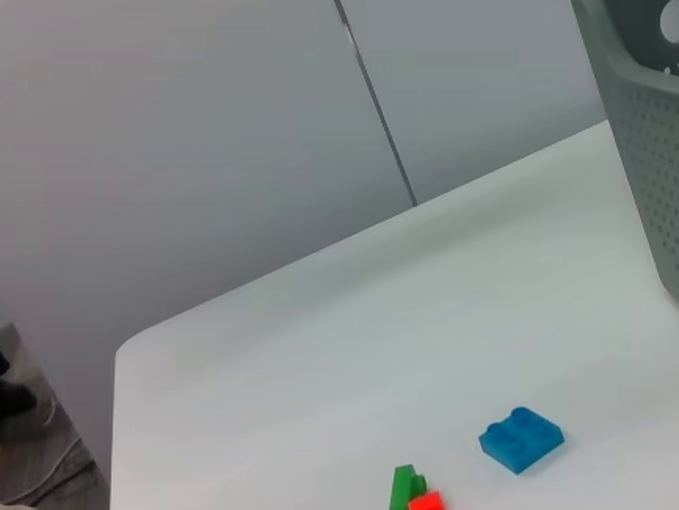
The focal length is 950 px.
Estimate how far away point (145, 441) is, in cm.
65.8
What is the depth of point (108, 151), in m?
0.861
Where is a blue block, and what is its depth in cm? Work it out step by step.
Pixel: (527, 437)
Opposite edges: (492, 458), (546, 420)
Size in the image = √((546 - 492)² + (458 - 420)²) = 66 px
Physical size ≈ 3.4 cm
Depth = focal length · physical size / size in the image = 950 · 3.4 / 66 = 48.9 cm
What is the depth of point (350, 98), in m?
0.885
